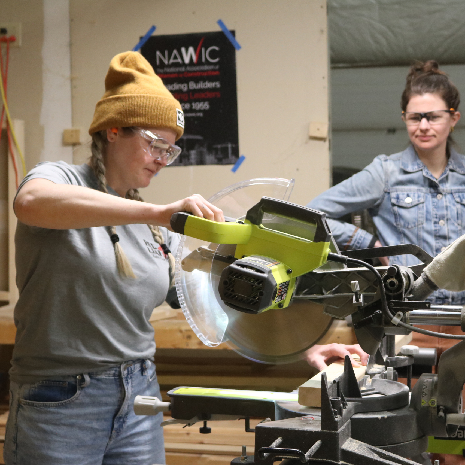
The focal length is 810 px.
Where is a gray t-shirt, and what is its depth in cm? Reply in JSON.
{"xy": [84, 291], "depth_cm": 185.6}
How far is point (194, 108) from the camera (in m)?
3.025
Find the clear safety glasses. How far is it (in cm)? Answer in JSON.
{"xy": [428, 116], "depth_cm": 256.6}
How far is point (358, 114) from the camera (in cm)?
287.7
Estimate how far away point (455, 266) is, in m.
1.539
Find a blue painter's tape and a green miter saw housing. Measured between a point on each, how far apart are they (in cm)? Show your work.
Blue painter's tape: at (228, 35), depth: about 297.2 cm
Green miter saw housing: at (263, 253), depth: about 160.6 cm
Offset across the image: about 76.6 cm
Depth offset = 297.2 - 160.6 = 136.6 cm
Distance = sqrt(offset across the image^2 + depth offset^2) = sqrt(76.6^2 + 136.6^2) = 156.6 cm
